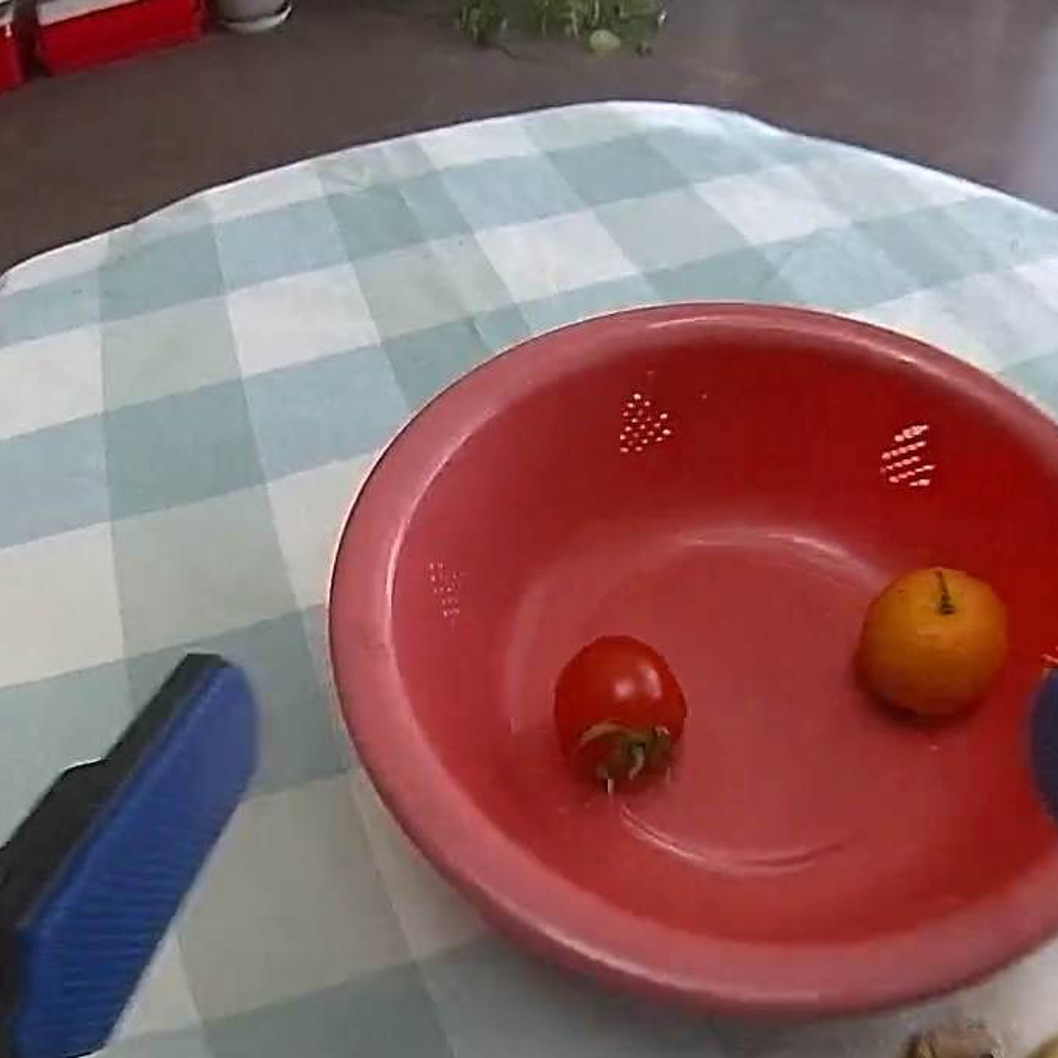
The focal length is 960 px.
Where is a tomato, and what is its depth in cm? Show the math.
Pixel: (621, 703)
Opposite edges: (559, 733), (681, 692)
Apparent span = sqrt((681 - 559)**2 + (733 - 692)**2) = 129 px
Physical span ~ 3.0 cm
Depth = focal length * physical span / apparent span = 960 * 3.0 / 129 = 22.3 cm
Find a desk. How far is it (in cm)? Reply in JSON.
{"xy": [84, 398], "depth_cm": 30.8}
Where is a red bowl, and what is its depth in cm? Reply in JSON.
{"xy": [362, 630], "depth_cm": 18.9}
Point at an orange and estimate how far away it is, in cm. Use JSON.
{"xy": [930, 641], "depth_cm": 22.7}
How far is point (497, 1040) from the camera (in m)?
0.173
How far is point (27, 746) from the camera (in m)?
0.207
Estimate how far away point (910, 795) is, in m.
0.223
